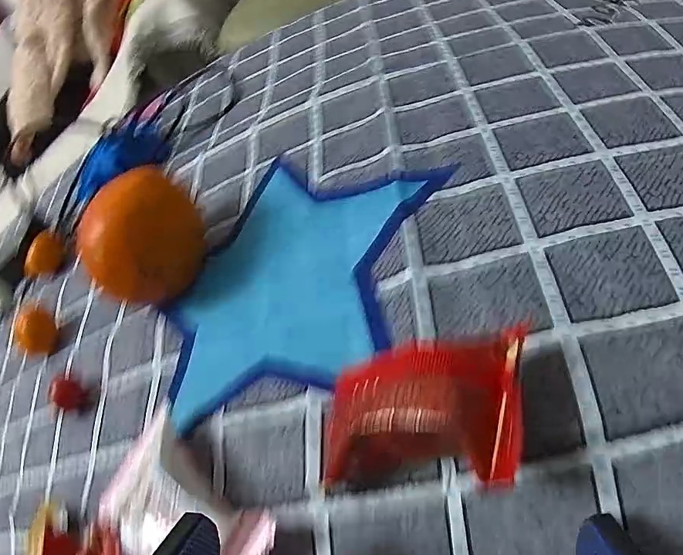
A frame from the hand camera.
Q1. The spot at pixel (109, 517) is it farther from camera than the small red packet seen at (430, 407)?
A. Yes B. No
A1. A

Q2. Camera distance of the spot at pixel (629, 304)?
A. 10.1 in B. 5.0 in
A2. B

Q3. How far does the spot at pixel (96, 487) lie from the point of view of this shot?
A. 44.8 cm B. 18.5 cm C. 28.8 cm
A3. B

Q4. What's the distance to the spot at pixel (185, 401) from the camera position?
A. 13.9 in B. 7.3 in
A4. B

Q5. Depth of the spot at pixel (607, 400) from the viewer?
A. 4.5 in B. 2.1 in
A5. A

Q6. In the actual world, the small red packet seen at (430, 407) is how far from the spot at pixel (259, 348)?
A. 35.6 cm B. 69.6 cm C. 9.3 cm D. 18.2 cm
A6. C

